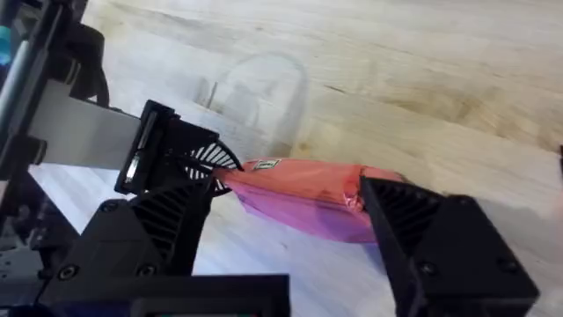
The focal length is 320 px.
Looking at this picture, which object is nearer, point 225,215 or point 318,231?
point 318,231

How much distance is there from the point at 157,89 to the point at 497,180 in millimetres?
571

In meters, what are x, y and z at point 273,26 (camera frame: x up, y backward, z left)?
(0.192, -0.485, 0.018)

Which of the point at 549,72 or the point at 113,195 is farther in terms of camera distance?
the point at 113,195

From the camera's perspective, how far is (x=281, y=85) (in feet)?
1.506

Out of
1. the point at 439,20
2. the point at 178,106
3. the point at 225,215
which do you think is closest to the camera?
the point at 439,20

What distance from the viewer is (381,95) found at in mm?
376

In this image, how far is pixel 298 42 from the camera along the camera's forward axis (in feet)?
1.492

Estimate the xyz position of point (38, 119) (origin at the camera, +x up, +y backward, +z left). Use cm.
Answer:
(2.6, -24.0, 18.5)

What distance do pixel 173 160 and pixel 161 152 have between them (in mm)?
15

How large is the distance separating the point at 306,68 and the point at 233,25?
17.7 cm

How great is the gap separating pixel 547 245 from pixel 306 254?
23.8 centimetres

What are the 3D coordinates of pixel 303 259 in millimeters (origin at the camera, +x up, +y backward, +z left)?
(-131, -399, -22)

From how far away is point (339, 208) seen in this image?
0.285 metres

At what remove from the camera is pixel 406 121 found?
356 millimetres

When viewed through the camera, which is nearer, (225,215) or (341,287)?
(341,287)

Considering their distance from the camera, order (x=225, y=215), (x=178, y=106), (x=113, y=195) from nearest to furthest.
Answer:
(x=225, y=215) → (x=178, y=106) → (x=113, y=195)

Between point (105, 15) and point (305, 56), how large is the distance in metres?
0.622

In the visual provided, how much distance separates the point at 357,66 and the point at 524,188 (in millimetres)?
218

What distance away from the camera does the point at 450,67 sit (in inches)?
13.38

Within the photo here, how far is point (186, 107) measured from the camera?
566mm

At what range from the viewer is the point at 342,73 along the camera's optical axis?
0.409 m

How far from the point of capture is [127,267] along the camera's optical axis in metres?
0.111
